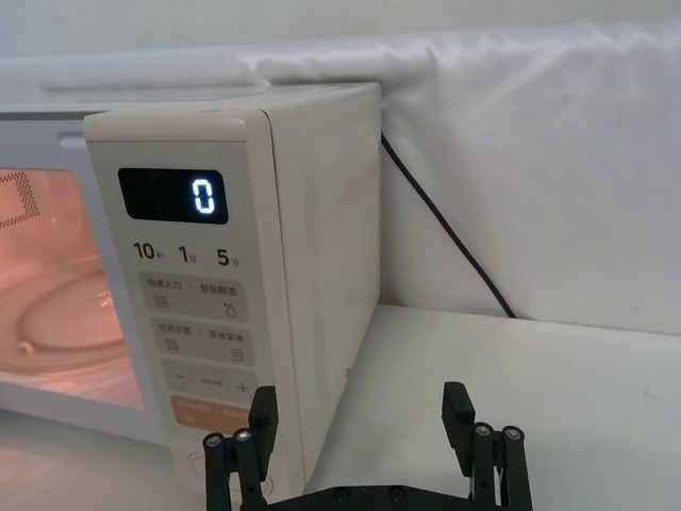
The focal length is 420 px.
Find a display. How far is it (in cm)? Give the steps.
Location: (156, 194)
Opposite edges: (172, 220), (174, 169)
Size in pixels = √((174 − 172)² + (220 − 169)²) = 51 px
True size ≈ 2.4 cm
Distance from the camera = focal length × true size ÷ size in pixels = 420 × 2.4 ÷ 51 = 19.8 cm
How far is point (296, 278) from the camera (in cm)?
22.5
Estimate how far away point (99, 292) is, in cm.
45.6
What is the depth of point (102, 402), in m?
0.311
